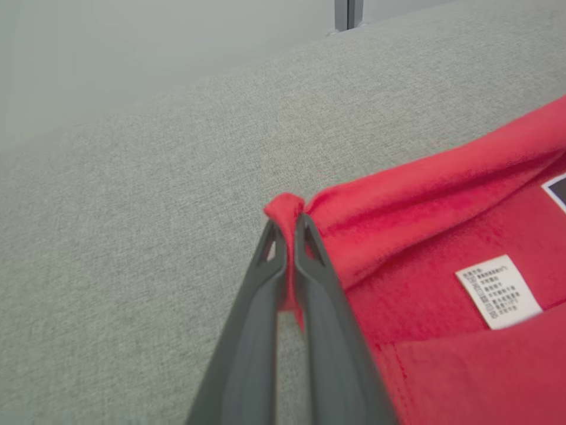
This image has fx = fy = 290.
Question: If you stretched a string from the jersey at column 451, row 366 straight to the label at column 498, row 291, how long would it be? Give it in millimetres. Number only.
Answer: 43

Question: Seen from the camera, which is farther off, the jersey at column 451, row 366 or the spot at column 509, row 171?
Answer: spot at column 509, row 171

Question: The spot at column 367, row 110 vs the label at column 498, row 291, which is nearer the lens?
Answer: label at column 498, row 291

